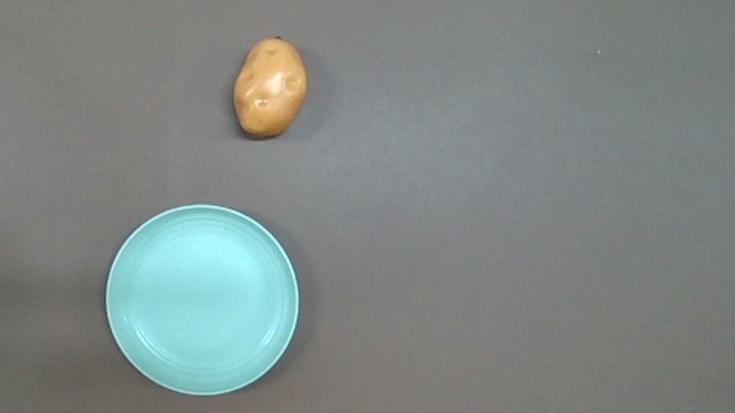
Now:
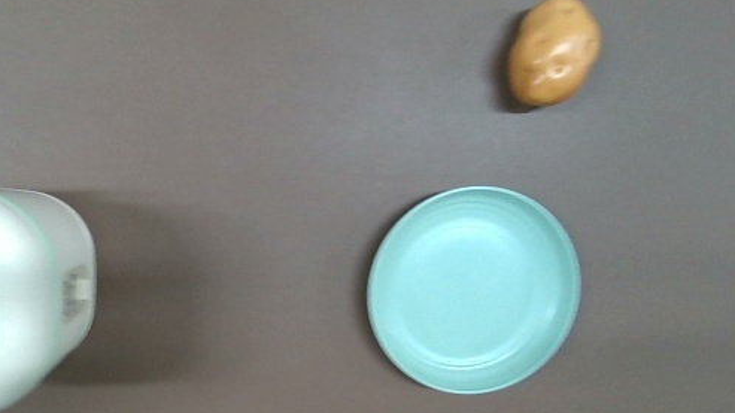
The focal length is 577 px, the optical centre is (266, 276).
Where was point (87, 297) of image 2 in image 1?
out of view
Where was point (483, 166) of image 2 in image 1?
[219, 187]
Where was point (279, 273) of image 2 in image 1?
[35, 274]
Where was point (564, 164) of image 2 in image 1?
[293, 189]
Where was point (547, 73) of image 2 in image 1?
[254, 106]
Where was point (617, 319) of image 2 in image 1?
[346, 334]
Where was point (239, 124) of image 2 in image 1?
[1, 139]
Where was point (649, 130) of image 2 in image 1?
[371, 162]
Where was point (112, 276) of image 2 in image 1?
out of view
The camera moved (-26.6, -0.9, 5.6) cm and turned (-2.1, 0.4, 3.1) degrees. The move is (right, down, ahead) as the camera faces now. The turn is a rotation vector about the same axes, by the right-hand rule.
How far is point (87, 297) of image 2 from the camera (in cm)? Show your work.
Match in image 1: out of view, so can't triangulate
Depth ≈ 50.8 cm
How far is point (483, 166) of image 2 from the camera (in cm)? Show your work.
Match in image 1: (219, 187)
Lens distortion: small
Without the rotation = (219, 187) rotated by (2.1, -0.4, -3.1) degrees = (209, 168)
Disparity in x = 209 - 483 = -274 px
Pixels from centre = 209 - 266 = -57 px
Depth = (focal length · move right - pixels from centre · move ahead) / disparity = (577 · (-26.6) - (-57) · 5.6) / (-274) = (-15348.2 - (-319.2)) / (-274) = -15029 / (-274) = 54.9 cm
